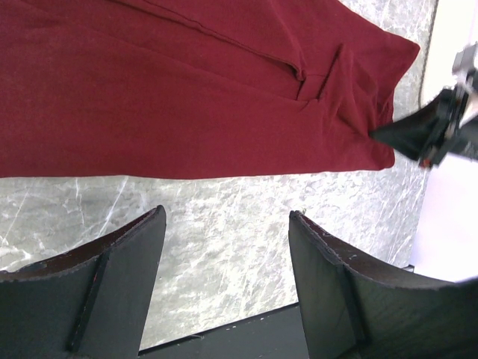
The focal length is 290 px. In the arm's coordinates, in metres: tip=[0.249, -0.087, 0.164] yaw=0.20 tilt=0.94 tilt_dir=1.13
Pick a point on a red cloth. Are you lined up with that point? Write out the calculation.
Red cloth: pixel (161, 89)
Going straight down, the gripper lands at: (127, 177)
Gap right in the picture ~ 0.036 m
Gap up in the picture ~ 0.080 m
Picture right, in the arm's axes = (cos(yaw), sin(yaw)) = (cos(0.20), sin(0.20)) = (0.980, 0.199)
Picture up, in the arm's axes = (-sin(yaw), cos(yaw)) = (-0.199, 0.980)
Move = gap right * picture right + gap up * picture up = 0.036 * (0.980, 0.199) + 0.080 * (-0.199, 0.980) = (0.019, 0.086) m
Target = tip + move = (0.249, -0.087) + (0.019, 0.086) = (0.268, -0.001) m
Distance to move = sqrt(0.019**2 + 0.086**2) = 0.088 m
Lined up (within 0.02 m)? 0.088 >= 0.02, so no
